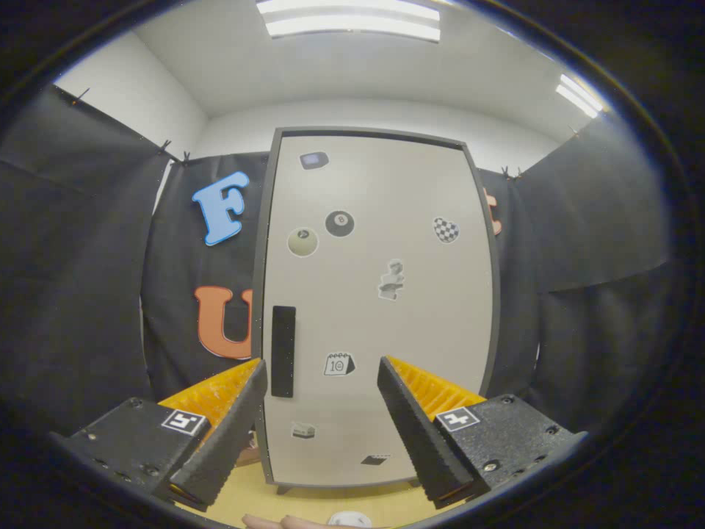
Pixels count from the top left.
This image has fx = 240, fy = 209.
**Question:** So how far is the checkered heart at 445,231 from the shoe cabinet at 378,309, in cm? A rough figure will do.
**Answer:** From the checkered heart at 445,231 to the shoe cabinet at 378,309 it is 19 cm.

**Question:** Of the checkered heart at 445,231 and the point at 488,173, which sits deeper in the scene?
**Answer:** When the checkered heart at 445,231 and the point at 488,173 are compared by camera distance, the farther is the point at 488,173.

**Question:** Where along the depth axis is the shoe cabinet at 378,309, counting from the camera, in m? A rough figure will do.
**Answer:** The range from the camera to the shoe cabinet at 378,309 is 0.35 m.

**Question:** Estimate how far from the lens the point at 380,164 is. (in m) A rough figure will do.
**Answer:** From the viewpoint of this photo, the point at 380,164 is 0.41 m away.

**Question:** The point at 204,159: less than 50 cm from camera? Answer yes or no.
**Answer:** No.

